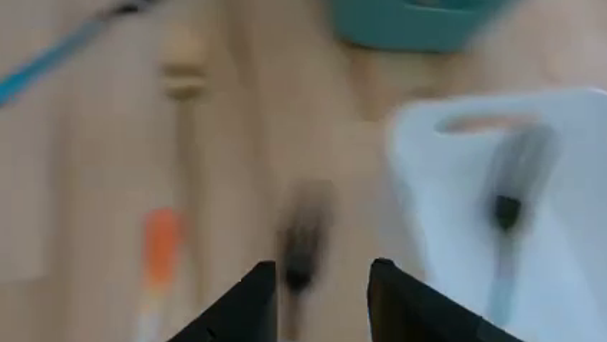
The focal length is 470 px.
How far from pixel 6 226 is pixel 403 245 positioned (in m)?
0.239

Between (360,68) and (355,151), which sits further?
(360,68)

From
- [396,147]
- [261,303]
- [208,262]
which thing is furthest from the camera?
[208,262]

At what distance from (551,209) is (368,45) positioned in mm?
170

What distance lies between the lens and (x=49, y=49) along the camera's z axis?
1.062 ft

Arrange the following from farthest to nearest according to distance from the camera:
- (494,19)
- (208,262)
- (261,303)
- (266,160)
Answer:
(494,19)
(266,160)
(208,262)
(261,303)

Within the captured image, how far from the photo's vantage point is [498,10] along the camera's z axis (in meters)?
0.324

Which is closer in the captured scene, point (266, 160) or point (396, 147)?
point (396, 147)

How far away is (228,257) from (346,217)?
0.078 m

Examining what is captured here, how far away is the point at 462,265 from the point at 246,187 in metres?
0.142

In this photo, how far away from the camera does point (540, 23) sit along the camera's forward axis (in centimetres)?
39.4

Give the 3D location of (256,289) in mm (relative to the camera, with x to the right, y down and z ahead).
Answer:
(-9, 22, 86)

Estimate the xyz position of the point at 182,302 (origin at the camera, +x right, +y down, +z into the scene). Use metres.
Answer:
(-0.069, 0.075, 0.258)

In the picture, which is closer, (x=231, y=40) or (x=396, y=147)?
(x=396, y=147)

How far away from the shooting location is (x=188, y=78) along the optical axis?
12.88 inches

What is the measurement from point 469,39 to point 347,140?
12.3 cm

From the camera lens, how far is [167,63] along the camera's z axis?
331 millimetres

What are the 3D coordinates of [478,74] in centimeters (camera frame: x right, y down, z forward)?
(13.2, -7.3, 36.2)

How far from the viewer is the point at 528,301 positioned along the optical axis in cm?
28.1

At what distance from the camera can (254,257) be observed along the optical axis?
0.275 meters

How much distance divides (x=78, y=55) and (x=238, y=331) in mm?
316

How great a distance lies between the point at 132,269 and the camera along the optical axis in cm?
26.3

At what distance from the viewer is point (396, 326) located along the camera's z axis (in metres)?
0.087
